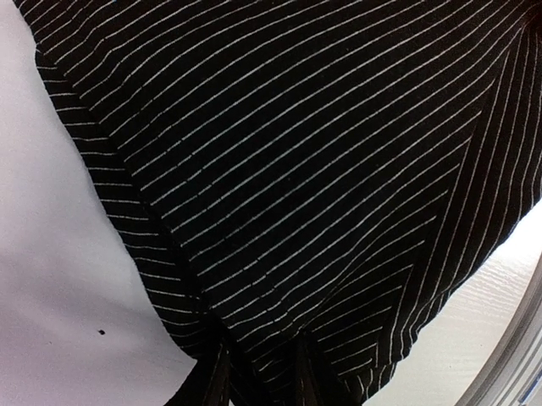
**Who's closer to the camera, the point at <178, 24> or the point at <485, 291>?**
point at <178, 24>

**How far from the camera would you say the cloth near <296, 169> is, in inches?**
3.1

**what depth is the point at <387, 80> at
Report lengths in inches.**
3.0

